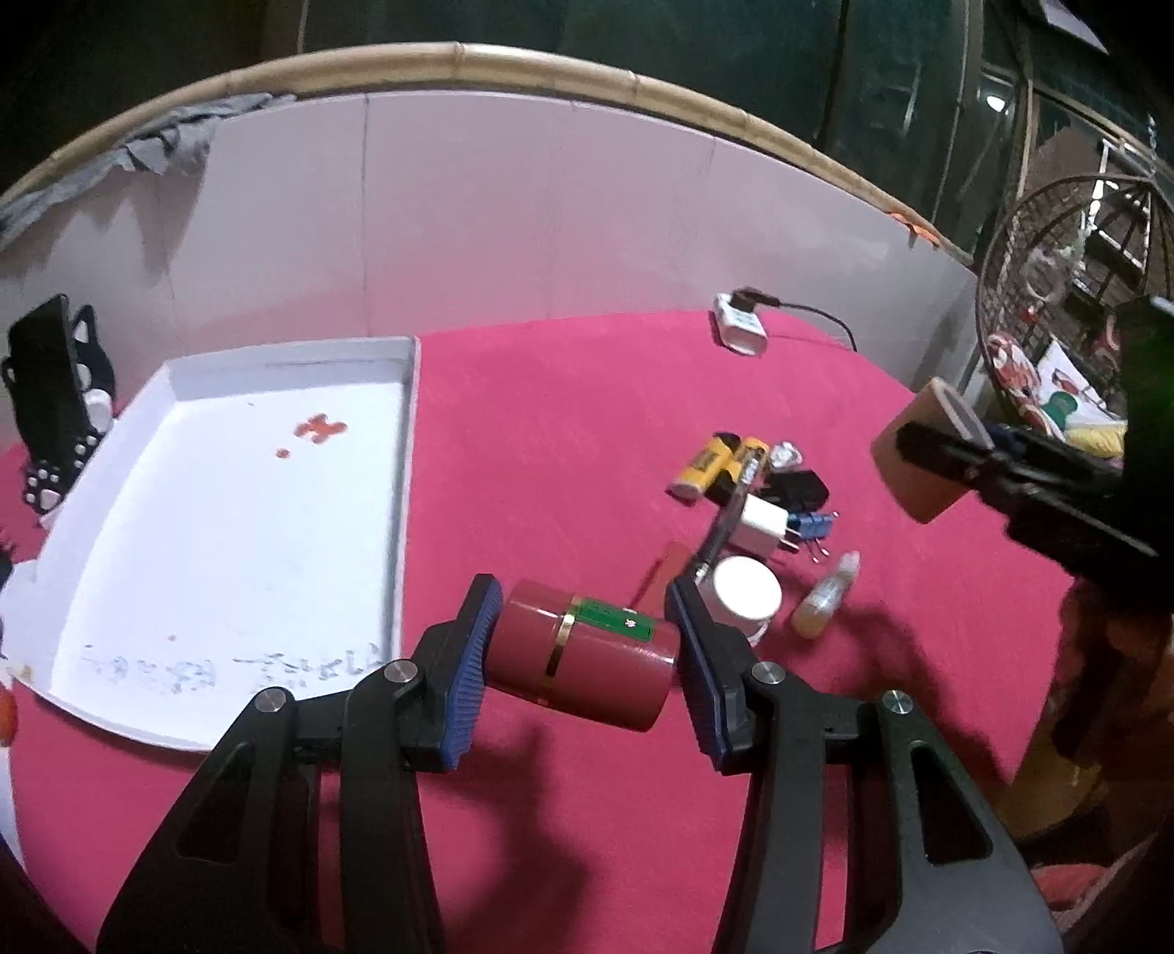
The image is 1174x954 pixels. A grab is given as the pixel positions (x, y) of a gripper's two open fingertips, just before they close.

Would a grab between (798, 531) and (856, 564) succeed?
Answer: No

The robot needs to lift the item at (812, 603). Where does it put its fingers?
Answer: [[798, 578], [847, 617]]

